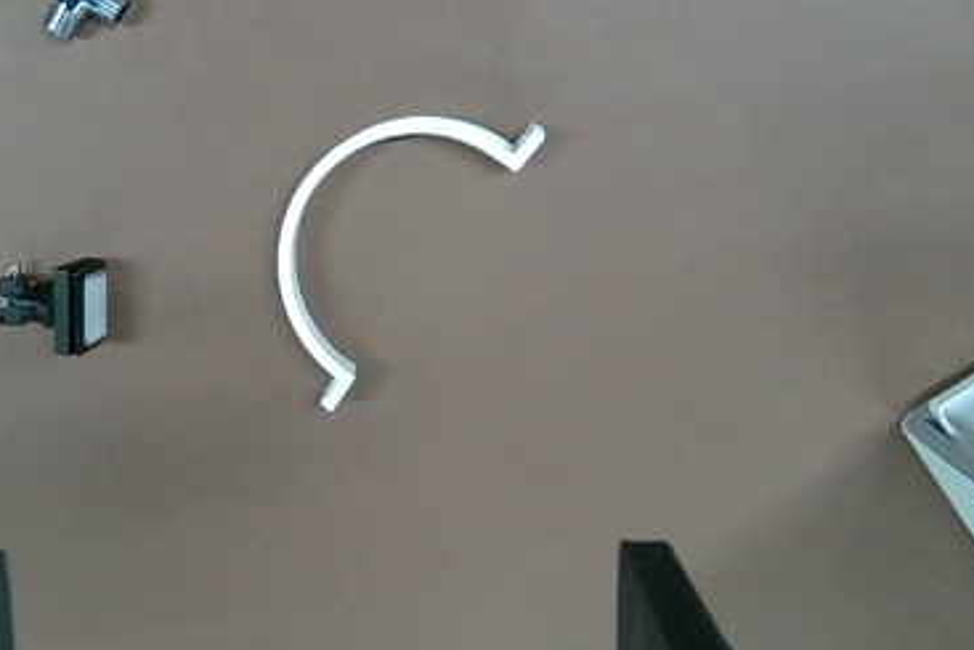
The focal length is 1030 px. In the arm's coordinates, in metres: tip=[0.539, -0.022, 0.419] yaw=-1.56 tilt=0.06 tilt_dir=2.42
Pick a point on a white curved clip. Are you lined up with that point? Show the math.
White curved clip: pixel (510, 152)
Spot straight below the gripper: (397, 188)
Offset right in the image ≈ 0.062 m
Offset up in the image ≈ 0.021 m
Image right, in the arm's axes = (cos(yaw), sin(yaw)) = (cos(-1.56), sin(-1.56)) = (0.011, -1.000)
Image up, in the arm's axes = (-sin(yaw), cos(yaw)) = (1.000, 0.011)
Move = offset right × image right + offset up × image up = 0.062 × (0.011, -1.000) + 0.021 × (1.000, 0.011) = (0.022, -0.062) m
Goal = tip + move = (0.539, -0.022) + (0.022, -0.062) = (0.561, -0.084) m
Length of the move = √(0.022² + (-0.062)²) = 0.066 m
Lined up (within 0.02 m)? 0.066 ≥ 0.02, so no
